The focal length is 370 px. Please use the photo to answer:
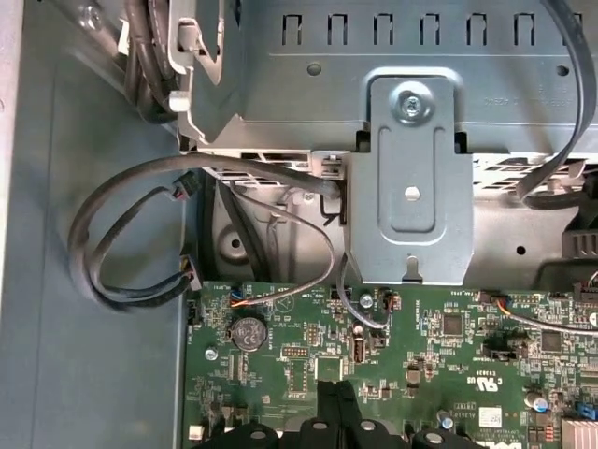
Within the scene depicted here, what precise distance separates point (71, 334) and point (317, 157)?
113mm

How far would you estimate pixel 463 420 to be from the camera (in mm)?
218

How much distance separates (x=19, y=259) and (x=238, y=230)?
142 millimetres

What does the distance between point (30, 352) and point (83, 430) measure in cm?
4.5

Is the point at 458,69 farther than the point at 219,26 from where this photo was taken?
Yes

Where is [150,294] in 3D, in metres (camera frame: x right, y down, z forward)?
(-0.066, 0.029, 0.165)

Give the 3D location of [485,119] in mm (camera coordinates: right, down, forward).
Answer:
(74, -44, 146)

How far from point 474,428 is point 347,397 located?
0.139 metres

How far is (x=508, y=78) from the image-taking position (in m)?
0.146

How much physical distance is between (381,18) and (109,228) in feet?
0.442

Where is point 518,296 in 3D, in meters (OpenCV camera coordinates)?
(0.132, 0.041, 0.220)

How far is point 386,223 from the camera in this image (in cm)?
14.6

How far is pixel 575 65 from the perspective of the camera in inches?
4.69

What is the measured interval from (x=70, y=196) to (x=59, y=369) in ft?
0.189

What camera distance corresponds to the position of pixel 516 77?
146 millimetres

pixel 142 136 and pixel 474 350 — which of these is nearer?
pixel 142 136

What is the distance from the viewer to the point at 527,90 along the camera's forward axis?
0.477 feet

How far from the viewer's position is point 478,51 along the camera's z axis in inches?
5.80

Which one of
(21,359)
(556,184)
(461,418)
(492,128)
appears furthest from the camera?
(461,418)

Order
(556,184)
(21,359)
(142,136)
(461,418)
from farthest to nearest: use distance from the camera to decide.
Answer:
(461,418) → (556,184) → (142,136) → (21,359)

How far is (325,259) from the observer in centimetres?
24.2

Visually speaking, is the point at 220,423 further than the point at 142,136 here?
Yes

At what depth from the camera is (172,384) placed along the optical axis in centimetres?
21.6
